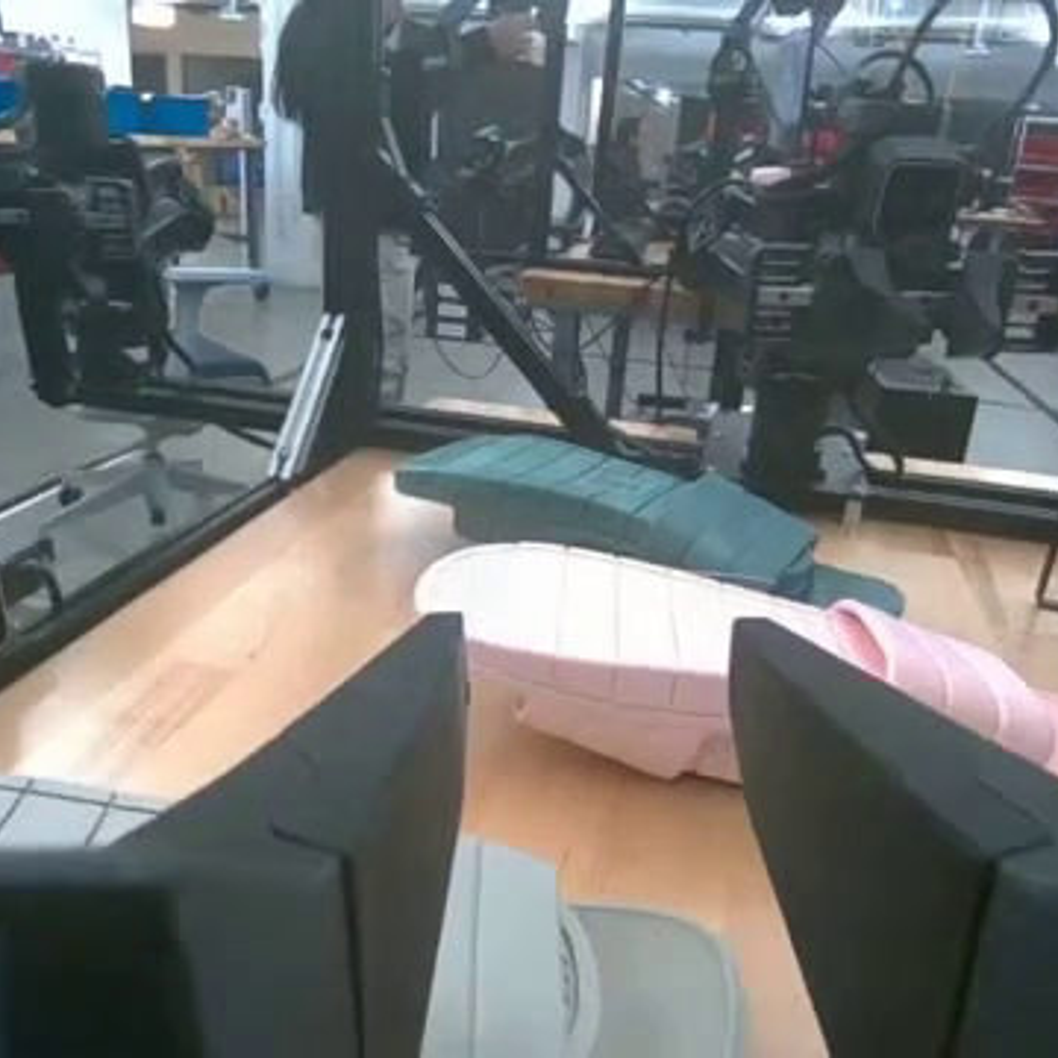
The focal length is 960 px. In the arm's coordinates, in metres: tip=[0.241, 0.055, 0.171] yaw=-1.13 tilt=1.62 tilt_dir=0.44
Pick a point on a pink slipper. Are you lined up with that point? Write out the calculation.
Pink slipper: pixel (598, 630)
Spot straight below the gripper: below the image
Error right in the image ≈ 0.035 m
Error up in the image ≈ 0.267 m
Image right, in the arm's axes = (cos(yaw), sin(yaw)) = (cos(-1.13), sin(-1.13)) = (0.427, -0.904)
Image up, in the arm's axes = (-sin(yaw), cos(yaw)) = (0.904, 0.427)
Move = error right × image right + error up × image up = 0.035 × (0.427, -0.904) + 0.267 × (0.904, 0.427) = (0.256, 0.082) m
Goal = tip + move = (0.241, 0.055) + (0.256, 0.082) = (0.497, 0.137) m
Length of the move = √(0.256² + 0.082²) = 0.269 m
Lined up (within 0.02 m)? 0.269 ≥ 0.02, so no
